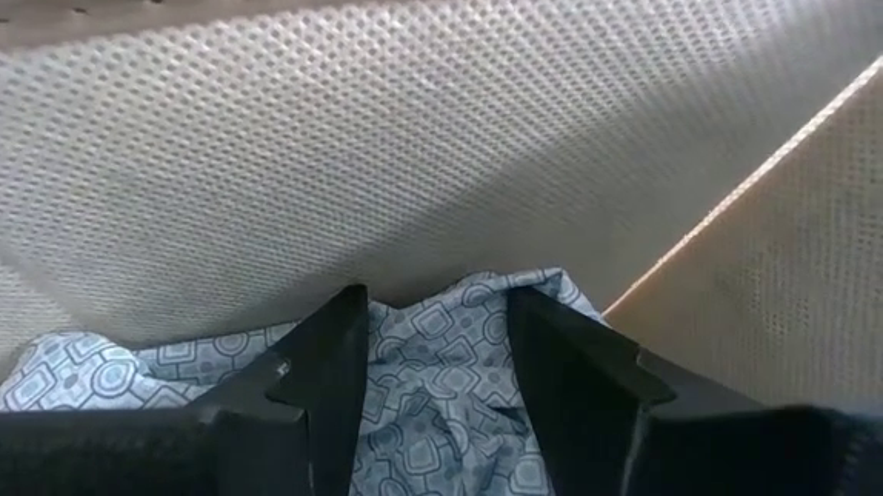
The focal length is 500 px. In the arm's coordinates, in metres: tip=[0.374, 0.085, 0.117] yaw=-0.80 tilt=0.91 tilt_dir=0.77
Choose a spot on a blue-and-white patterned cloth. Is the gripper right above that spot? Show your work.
Blue-and-white patterned cloth: at (436, 333)
Spot straight below the gripper: (441, 309)
Offset right in the image ≈ -0.001 m
Offset up in the image ≈ -0.004 m
Image right, in the arm's axes = (cos(yaw), sin(yaw)) = (cos(-0.80), sin(-0.80)) = (0.697, -0.717)
Image up, in the arm's axes = (-sin(yaw), cos(yaw)) = (0.717, 0.697)
Move = offset right × image right + offset up × image up = -0.001 × (0.697, -0.717) + (-0.004) × (0.717, 0.697) = (-0.004, -0.002) m
Target = tip + move = (0.374, 0.085) + (-0.004, -0.002) = (0.370, 0.083) m
Distance to move = √((-0.004)² + (-0.002)²) = 0.004 m
Lined up (within 0.02 m)? 0.004 < 0.02, so yes
